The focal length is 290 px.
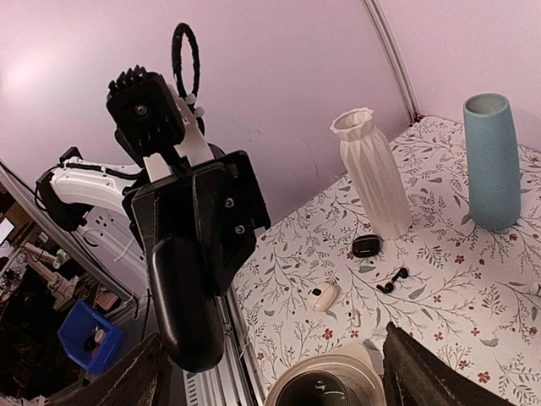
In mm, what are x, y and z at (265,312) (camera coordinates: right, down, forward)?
(-12, 216, 534)

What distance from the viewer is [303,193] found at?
2.632ft

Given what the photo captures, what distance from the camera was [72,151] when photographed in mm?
385

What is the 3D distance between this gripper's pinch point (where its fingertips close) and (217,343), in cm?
3.3

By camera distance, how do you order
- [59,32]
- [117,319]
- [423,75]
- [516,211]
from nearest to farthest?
1. [516,211]
2. [59,32]
3. [423,75]
4. [117,319]

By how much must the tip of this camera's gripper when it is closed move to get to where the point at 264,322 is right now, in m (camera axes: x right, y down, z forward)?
(-0.016, 0.179, 0.424)

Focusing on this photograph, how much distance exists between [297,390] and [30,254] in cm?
107.5

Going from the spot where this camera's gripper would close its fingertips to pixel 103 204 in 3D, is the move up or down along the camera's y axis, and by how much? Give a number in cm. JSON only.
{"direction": "up", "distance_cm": 4.8}

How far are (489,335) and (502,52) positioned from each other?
0.501 meters

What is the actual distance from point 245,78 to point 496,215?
58.5 cm

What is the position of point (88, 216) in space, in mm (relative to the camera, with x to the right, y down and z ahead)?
(-314, 25, 425)

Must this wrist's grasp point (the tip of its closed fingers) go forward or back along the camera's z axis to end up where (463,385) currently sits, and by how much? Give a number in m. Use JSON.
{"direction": "back", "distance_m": 0.040}

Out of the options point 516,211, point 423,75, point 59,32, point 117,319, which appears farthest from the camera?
point 117,319

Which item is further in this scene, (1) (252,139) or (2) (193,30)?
(1) (252,139)

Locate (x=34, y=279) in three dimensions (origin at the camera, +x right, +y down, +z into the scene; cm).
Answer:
(-309.8, 101.9, 277.5)

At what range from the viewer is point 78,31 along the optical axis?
464mm

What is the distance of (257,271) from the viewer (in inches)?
25.08

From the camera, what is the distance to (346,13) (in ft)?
2.039

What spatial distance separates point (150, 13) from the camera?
0.501 meters

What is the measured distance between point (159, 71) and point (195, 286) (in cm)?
59.4

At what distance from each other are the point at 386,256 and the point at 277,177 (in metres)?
0.372

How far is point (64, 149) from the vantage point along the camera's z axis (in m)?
0.560

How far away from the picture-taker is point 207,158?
207mm

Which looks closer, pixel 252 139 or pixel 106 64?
pixel 106 64

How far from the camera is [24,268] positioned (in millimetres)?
2708

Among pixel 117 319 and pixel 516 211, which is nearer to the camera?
pixel 516 211

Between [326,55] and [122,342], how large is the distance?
94.3cm
